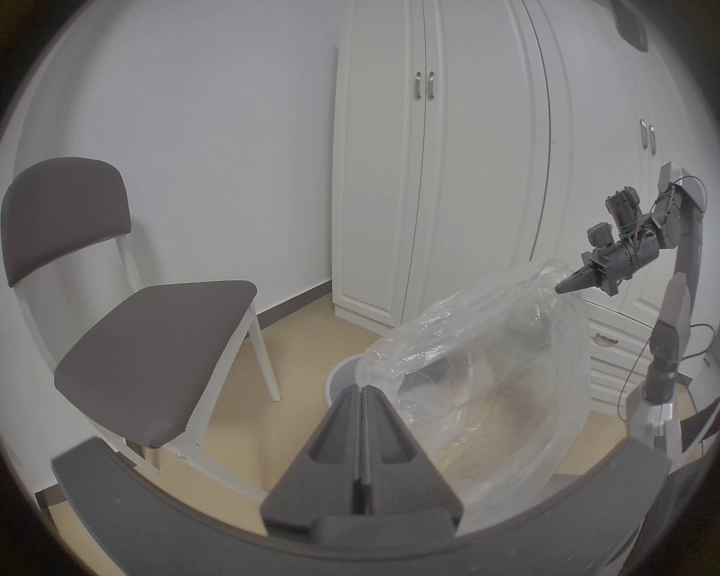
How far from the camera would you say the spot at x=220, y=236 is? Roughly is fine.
About 25 in.
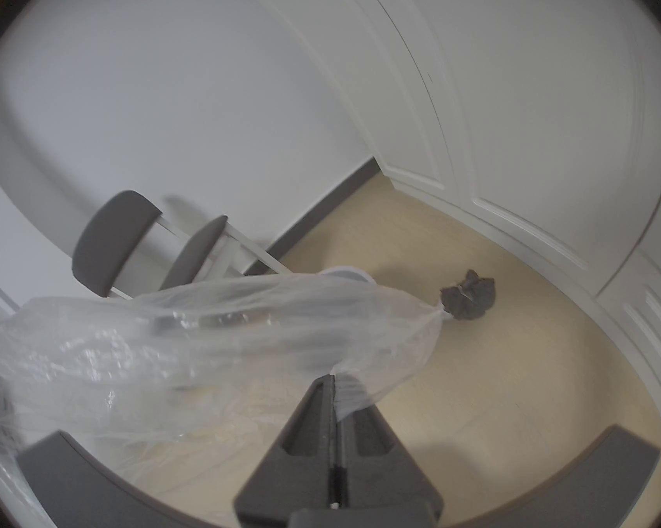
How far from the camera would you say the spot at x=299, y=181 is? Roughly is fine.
About 35 in.
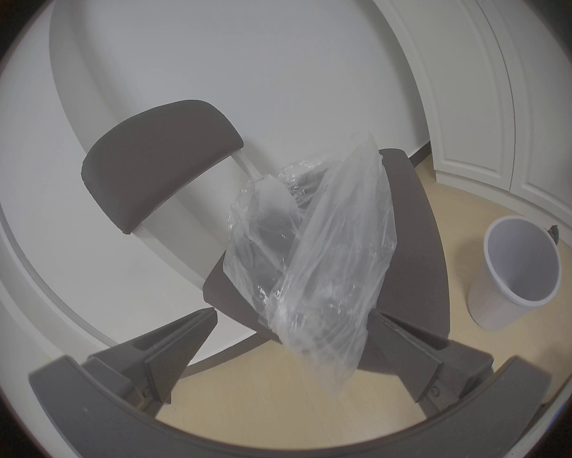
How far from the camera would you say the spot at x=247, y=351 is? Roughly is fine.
About 23 in.
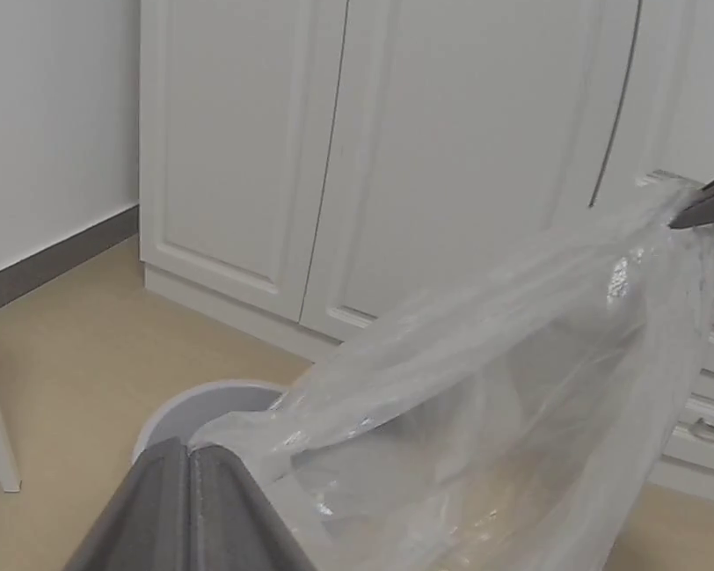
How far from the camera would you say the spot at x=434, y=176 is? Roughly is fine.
About 28 in.
